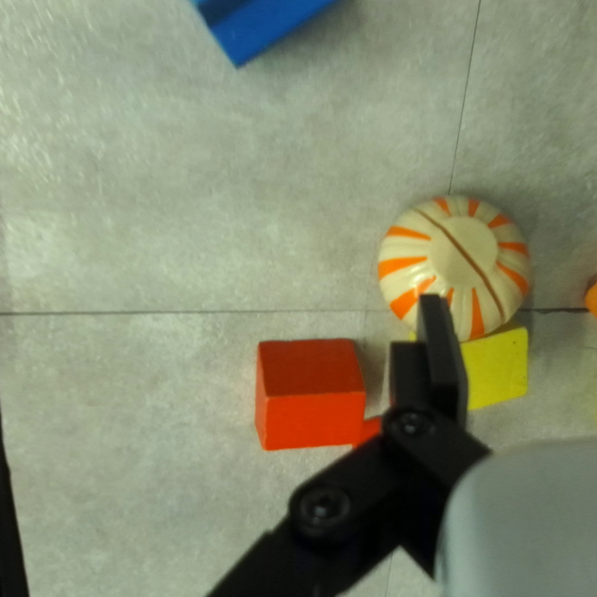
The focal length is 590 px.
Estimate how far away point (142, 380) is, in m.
0.234
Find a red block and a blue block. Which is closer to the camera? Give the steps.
Red block: at (311, 395), depth ~ 22.1 cm
Blue block: at (261, 25), depth ~ 17.1 cm
Depths: 17.1 < 22.1
Closer to the camera: blue block
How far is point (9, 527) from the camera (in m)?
0.246
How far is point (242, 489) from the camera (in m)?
0.267
